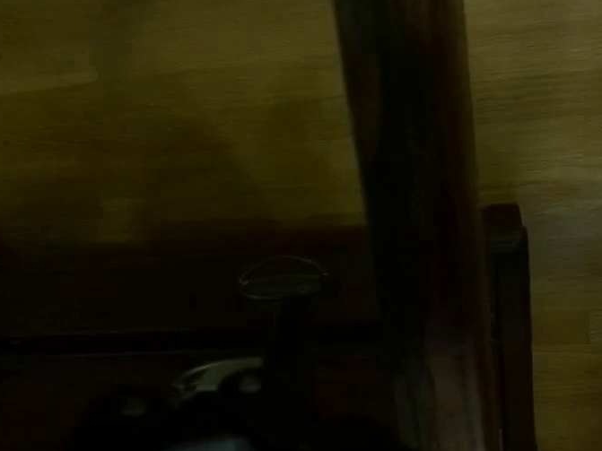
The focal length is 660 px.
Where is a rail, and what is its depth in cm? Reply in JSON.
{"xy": [415, 117], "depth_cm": 11.7}
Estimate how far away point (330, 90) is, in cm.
90.0
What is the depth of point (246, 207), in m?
0.988
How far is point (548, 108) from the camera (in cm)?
86.2
